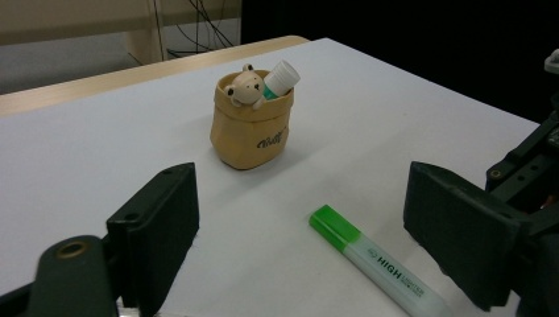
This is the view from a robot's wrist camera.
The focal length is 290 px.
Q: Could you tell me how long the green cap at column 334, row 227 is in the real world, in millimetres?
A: 38 millimetres
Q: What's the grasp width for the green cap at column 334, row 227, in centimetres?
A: 2.3 centimetres
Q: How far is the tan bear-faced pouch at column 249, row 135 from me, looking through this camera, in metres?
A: 0.268 metres
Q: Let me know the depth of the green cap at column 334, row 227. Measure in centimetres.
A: 23.9 centimetres
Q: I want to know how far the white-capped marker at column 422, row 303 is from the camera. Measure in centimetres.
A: 19.7 centimetres
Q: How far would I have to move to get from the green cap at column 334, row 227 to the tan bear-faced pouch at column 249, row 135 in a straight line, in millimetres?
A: 112 millimetres
